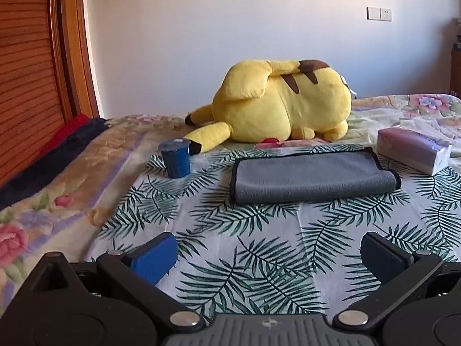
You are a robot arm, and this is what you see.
(1) Turn the picture upside down. Is the blue cup now to the right or left of the yellow plush toy?
Solution: Right
(2) A hand reaching in from which edge of the photo is less likely to knock the pink tissue pack, right or left?
Solution: Left
(3) Should a gripper that must stay clear of the yellow plush toy avoid moving left from the blue cup, as seen by the camera?
Solution: No
(4) If a printer prints this photo starting from its bottom edge, which of the blue cup or the yellow plush toy gets printed first?
Solution: The blue cup
